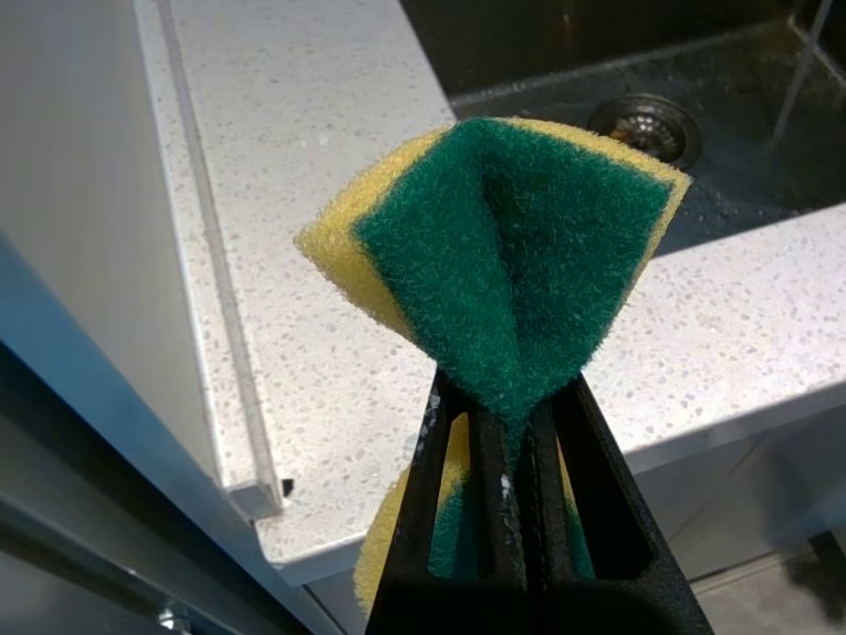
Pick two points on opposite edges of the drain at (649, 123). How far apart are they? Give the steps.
Real size ≈ 11.4 cm
Endpoints: (602, 103), (700, 145)
Size in pixels = √((700 - 602)² + (145 - 103)²) = 107 px
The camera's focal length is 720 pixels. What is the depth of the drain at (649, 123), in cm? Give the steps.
Depth = focal length × real size / size in pixels = 720 × 11.4 / 107 = 76.7 cm
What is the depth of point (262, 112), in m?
0.452
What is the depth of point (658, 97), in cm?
77.0
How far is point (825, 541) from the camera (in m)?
1.082
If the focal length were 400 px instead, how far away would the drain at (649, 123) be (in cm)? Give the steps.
Depth = focal length × real size / size in pixels = 400 × 11.4 / 107 = 42.6 cm
